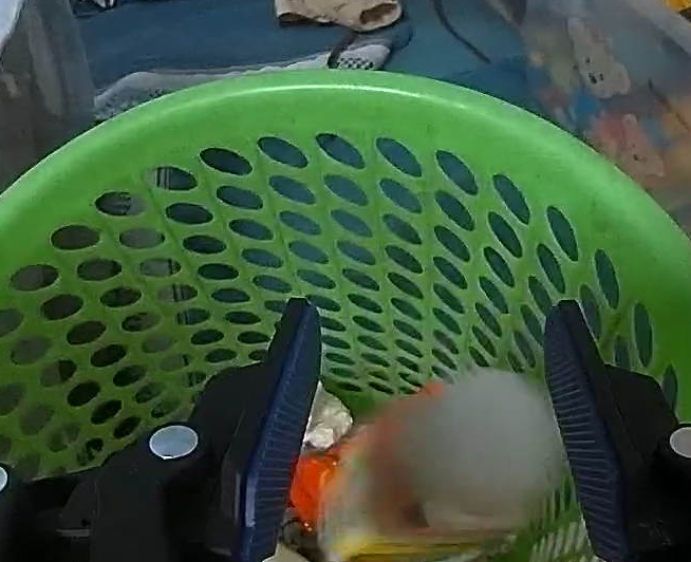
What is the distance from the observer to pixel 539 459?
0.474ft

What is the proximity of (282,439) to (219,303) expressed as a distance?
0.732 ft

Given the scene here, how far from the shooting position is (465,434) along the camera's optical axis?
0.15m

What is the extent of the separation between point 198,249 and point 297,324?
0.18 metres

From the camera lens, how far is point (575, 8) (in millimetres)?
566

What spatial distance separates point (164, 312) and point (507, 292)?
15.3 cm

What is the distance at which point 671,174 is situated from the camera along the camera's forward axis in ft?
1.71

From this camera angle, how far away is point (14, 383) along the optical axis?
0.755ft

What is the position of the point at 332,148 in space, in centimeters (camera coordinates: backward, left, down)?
(-25.2, 0.5, -5.2)

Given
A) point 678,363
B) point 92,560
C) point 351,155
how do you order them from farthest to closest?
1. point 351,155
2. point 678,363
3. point 92,560

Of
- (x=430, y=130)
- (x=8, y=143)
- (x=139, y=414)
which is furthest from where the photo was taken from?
(x=8, y=143)

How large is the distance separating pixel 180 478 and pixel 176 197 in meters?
0.19

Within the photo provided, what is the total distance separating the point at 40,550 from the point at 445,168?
0.641 ft

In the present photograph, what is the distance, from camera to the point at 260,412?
0.09 meters

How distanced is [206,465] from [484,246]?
19.0 cm

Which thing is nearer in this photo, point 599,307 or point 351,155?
point 599,307

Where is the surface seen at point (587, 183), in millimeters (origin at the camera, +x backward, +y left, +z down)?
(-196, -77, -30)

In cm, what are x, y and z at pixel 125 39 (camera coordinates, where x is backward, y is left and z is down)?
(-85.7, 32.7, -33.1)

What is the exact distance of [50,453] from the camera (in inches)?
9.77

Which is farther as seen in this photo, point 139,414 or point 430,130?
point 139,414

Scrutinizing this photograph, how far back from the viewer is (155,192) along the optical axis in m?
0.25

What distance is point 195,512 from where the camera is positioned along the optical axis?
7.8 centimetres

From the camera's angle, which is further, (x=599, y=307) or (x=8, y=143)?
(x=8, y=143)
